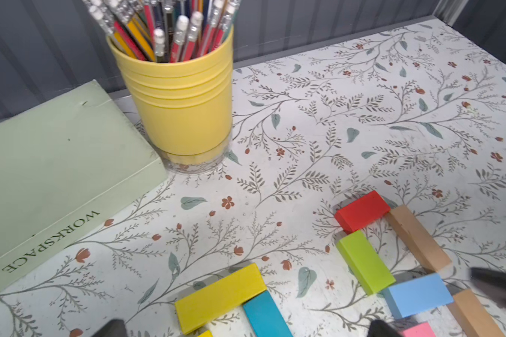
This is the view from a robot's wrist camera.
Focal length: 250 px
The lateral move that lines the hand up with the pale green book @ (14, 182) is 25.6 cm left.
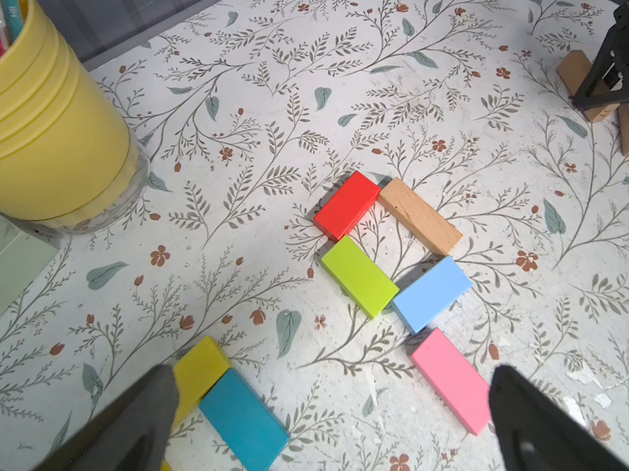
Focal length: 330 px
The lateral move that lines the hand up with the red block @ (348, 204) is 1.5 cm right.
